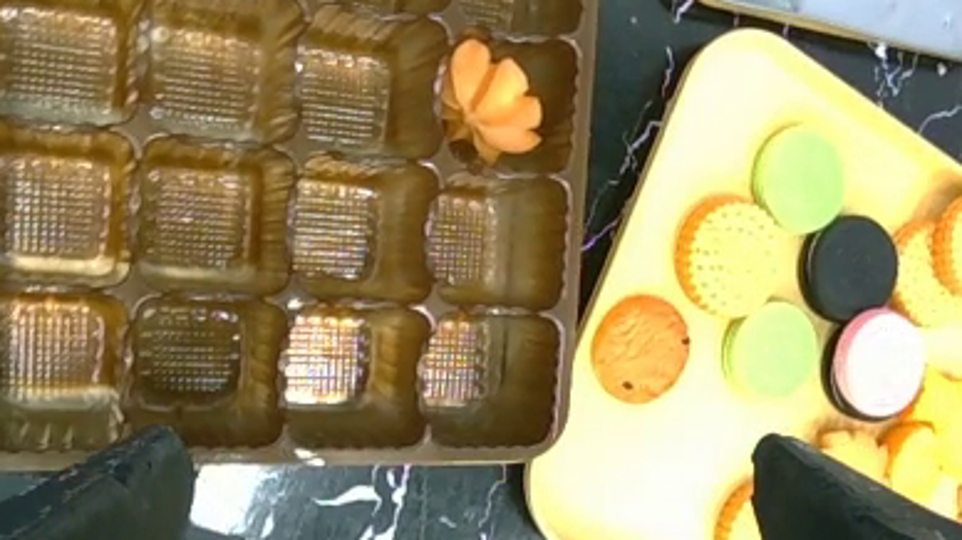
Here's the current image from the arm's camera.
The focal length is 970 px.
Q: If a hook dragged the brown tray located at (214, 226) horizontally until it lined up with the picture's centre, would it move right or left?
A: right
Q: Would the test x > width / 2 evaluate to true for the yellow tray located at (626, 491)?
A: yes
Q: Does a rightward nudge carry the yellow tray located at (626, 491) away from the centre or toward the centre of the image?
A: away from the centre
